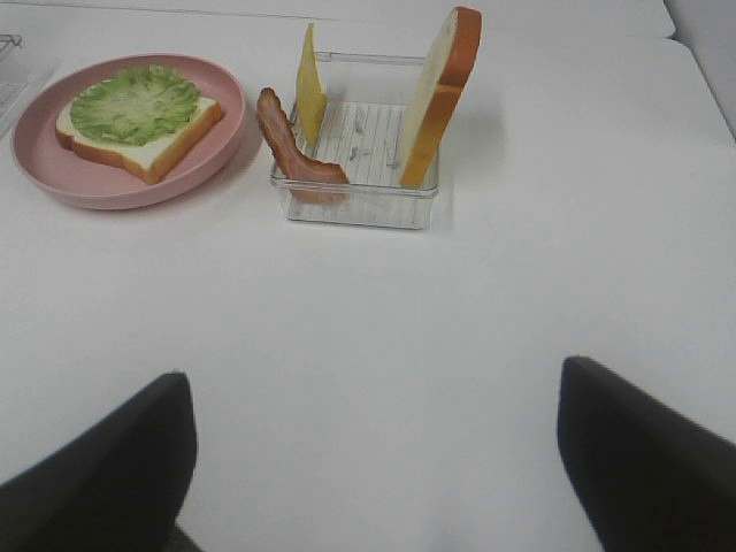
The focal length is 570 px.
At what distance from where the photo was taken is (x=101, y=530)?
3.19 inches

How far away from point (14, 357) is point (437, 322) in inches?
11.76

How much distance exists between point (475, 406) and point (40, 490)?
0.33 meters

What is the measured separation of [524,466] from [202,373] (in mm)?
218

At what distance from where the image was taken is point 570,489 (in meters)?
0.34

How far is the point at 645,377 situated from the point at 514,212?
168 mm

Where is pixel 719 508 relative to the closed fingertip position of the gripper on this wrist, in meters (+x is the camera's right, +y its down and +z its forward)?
(0.043, 0.000, -0.050)

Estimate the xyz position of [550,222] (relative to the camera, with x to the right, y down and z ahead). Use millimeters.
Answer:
(154, -27, 485)

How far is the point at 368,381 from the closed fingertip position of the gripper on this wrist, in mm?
276

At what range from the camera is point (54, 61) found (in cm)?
64.4

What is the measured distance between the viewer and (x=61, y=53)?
0.66 meters

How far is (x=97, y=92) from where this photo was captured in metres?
0.56

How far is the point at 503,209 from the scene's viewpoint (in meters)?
0.49

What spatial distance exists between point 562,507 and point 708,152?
14.81 inches

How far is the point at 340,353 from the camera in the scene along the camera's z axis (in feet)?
1.33

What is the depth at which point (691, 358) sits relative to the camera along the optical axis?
40.1 cm

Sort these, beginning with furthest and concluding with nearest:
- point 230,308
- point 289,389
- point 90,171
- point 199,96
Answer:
point 199,96
point 90,171
point 230,308
point 289,389

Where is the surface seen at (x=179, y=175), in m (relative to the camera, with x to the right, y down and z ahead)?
(-0.156, -0.066, 0.481)

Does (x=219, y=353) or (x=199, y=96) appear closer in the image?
(x=219, y=353)

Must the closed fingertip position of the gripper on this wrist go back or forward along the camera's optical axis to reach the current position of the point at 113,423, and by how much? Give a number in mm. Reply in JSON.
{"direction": "back", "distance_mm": 26}

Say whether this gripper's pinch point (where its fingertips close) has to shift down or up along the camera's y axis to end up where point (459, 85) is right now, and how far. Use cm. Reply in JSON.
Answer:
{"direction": "up", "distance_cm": 15.6}

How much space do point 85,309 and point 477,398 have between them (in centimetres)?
29.1

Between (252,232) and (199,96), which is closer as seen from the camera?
(252,232)

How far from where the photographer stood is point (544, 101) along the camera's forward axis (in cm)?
59.2

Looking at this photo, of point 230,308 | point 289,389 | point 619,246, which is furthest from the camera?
point 619,246

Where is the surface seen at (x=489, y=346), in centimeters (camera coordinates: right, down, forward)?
(8.6, 6.5, 40.7)

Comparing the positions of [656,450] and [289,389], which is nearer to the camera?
[656,450]
